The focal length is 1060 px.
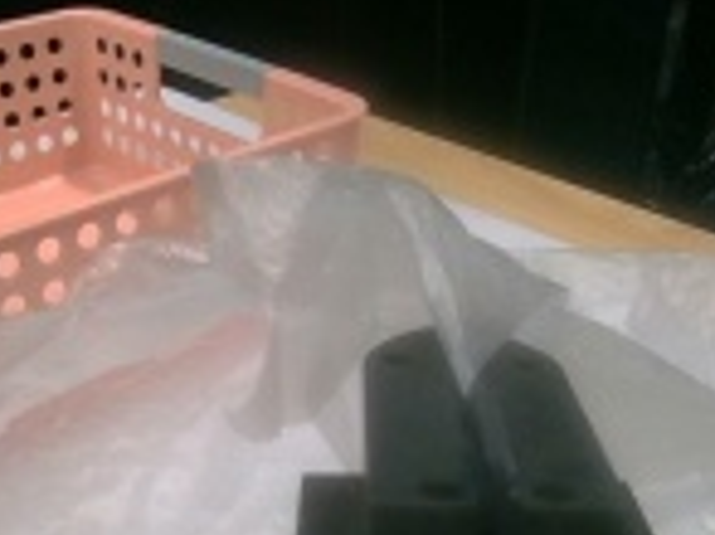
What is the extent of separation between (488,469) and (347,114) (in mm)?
340

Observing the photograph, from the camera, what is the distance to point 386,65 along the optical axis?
62.72 inches

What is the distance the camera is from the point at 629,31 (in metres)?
1.681

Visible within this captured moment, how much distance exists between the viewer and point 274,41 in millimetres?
1502

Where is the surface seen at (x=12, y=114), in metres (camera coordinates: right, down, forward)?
(-0.174, -0.076, 0.547)

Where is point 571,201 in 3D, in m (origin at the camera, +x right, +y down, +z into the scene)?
(0.117, -0.035, 0.586)

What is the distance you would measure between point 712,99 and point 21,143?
1618 millimetres

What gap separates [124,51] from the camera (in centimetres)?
54.0

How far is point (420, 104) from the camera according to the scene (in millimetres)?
1648

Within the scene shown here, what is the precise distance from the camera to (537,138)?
5.604ft

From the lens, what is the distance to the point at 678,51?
6.132 ft

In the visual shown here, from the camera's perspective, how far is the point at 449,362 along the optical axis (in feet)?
0.378

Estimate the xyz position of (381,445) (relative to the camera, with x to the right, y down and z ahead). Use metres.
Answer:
(0.002, 0.015, 0.088)

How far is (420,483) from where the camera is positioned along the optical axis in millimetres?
81

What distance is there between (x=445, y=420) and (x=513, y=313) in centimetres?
4.2
